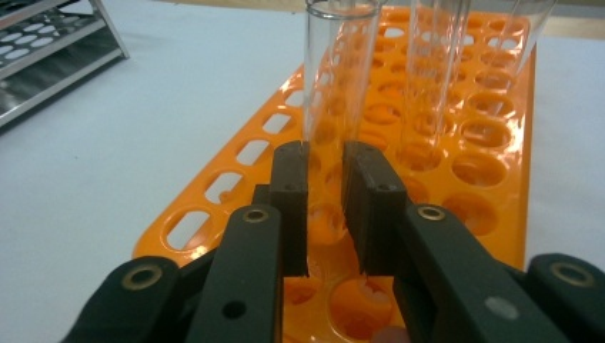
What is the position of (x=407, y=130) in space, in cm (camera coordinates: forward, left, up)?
(13.8, -4.7, 1.8)

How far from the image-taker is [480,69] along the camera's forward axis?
0.544 ft

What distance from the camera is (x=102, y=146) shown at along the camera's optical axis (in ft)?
0.775

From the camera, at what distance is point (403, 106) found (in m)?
0.149

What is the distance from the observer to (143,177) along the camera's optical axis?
208 mm

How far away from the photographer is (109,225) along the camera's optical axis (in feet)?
0.602

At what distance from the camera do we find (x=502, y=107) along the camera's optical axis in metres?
0.144

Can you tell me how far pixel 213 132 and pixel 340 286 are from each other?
0.592 ft

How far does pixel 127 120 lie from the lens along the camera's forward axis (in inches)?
10.10

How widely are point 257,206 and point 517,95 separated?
0.462 feet

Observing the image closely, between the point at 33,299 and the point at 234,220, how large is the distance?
0.156m

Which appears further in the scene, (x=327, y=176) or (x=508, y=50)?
(x=508, y=50)

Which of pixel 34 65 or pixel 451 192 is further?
pixel 34 65

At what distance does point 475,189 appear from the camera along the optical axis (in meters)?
0.113

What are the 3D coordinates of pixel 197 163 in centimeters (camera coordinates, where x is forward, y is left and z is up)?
(21.2, 7.1, 0.5)

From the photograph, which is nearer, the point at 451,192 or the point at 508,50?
the point at 451,192

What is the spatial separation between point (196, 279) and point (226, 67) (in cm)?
27.1
